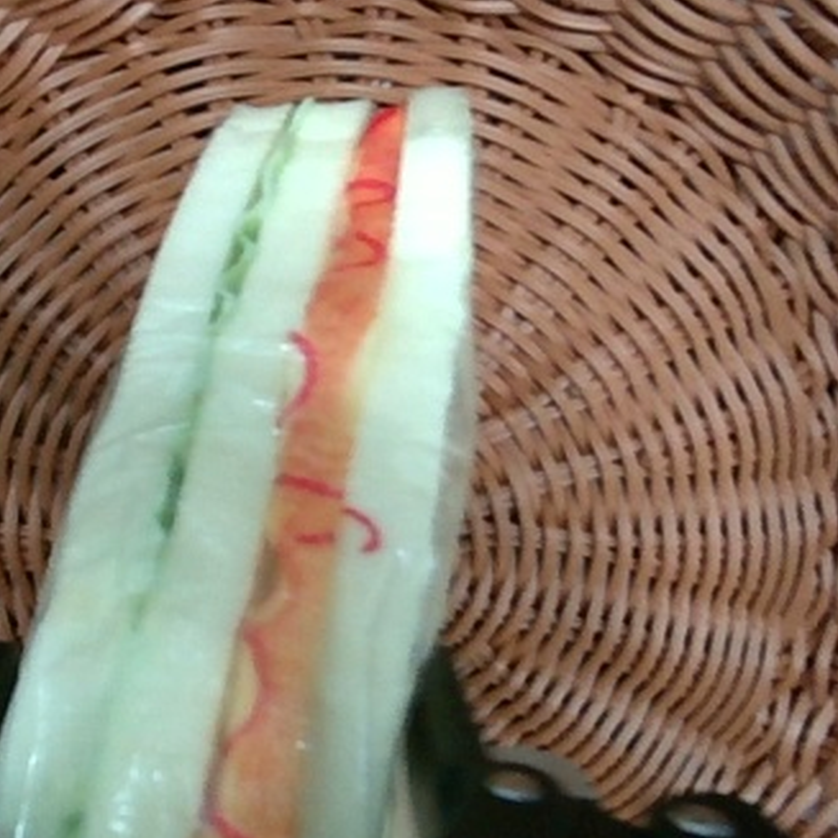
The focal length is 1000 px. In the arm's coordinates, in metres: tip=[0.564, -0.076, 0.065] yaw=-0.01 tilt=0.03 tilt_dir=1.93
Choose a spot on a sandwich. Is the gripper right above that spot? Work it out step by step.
Sandwich: pixel (247, 585)
Where the gripper would land: (217, 685)
Gap right in the picture: about 0.006 m
Gap up in the picture: about 0.024 m
Picture right, in the arm's axes = (cos(yaw), sin(yaw)) = (cos(-0.01), sin(-0.01)) = (1.000, -0.010)
Picture up, in the arm's axes = (-sin(yaw), cos(yaw)) = (0.010, 1.000)
Move = gap right * picture right + gap up * picture up = 0.006 * (1.000, -0.010) + 0.024 * (0.010, 1.000) = (0.006, 0.024) m
New position = tip + move = (0.564, -0.076) + (0.006, 0.024) = (0.570, -0.052) m
Distance to move = sqrt(0.006^2 + 0.024^2) = 0.025 m
Lined up (within 0.02 m)? 0.025 >= 0.02, so no
